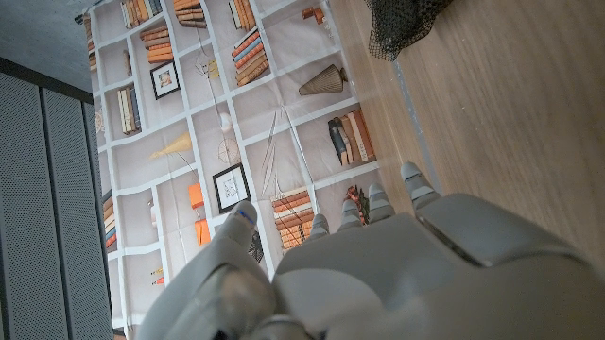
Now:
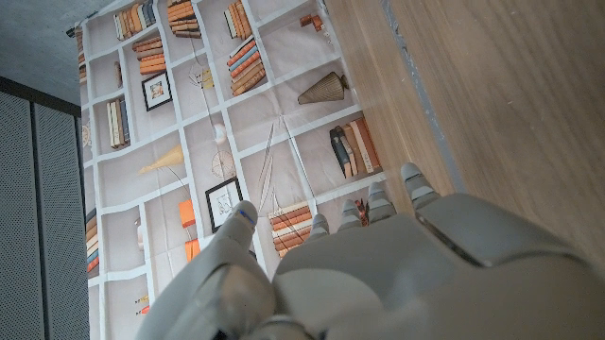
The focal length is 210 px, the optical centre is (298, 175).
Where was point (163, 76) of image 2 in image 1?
[170, 66]
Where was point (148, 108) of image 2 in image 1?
[157, 96]
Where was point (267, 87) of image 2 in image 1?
[270, 78]
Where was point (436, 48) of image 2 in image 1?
[415, 56]
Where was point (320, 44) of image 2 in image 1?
[321, 37]
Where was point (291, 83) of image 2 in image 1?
[293, 75]
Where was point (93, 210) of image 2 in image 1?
[109, 191]
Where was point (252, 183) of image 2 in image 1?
[256, 169]
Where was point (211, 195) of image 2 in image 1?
[218, 179]
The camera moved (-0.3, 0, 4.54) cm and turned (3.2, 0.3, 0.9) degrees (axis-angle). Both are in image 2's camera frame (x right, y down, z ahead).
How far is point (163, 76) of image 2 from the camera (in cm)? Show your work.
Same point in image 1: (170, 66)
Lens distortion: small, but non-square pixels can throw off triangulation
Depth ≈ 66.9 cm
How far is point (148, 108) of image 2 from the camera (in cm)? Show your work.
Same point in image 1: (157, 96)
Lens distortion: small, but non-square pixels can throw off triangulation
Depth ≈ 65.6 cm
